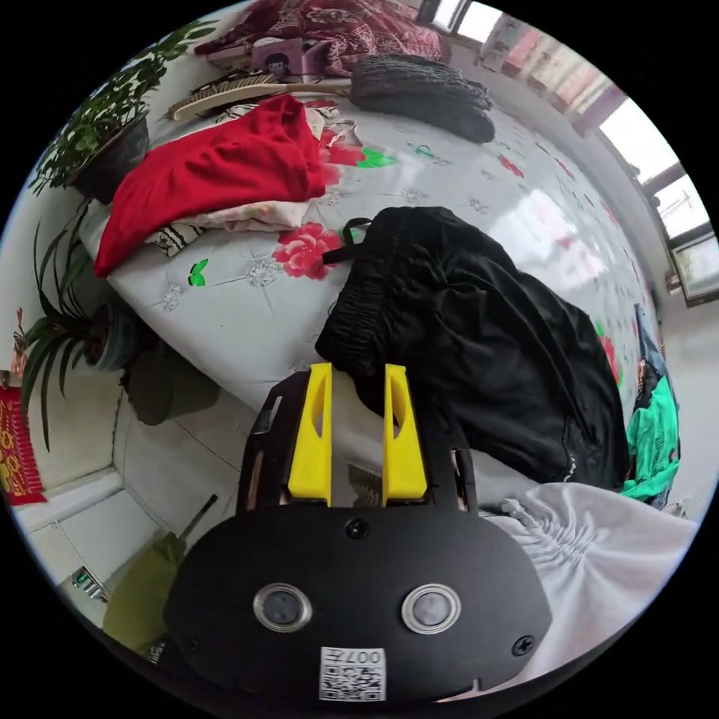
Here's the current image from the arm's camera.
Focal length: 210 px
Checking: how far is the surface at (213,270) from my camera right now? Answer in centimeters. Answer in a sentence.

Measured from the camera, the surface at (213,270) is 15.2 centimeters away.

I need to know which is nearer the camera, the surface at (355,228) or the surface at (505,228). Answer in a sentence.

Of the two, the surface at (355,228) and the surface at (505,228), the one nearest the camera is the surface at (355,228).

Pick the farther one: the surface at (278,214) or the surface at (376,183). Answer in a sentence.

Comparing the surface at (376,183) and the surface at (278,214), the more distant object is the surface at (376,183).

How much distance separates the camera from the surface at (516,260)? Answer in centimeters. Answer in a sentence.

In this image, the depth of the surface at (516,260) is roughly 20.2 centimeters.

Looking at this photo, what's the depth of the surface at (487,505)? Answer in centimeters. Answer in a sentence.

The camera is separated from the surface at (487,505) by 17.6 centimeters.

